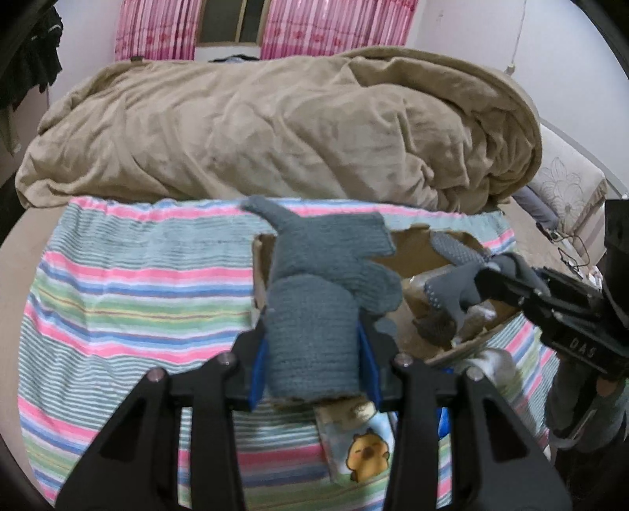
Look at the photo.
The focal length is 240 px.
The estimated depth of the spot at [291, 307] from the camera is 10 cm.
Between the spot at [459, 87] and the spot at [262, 274], the nearer to the camera turns out to be the spot at [262, 274].
Between the spot at [326, 371] and the spot at [161, 221], the one lying at greater depth is the spot at [161, 221].
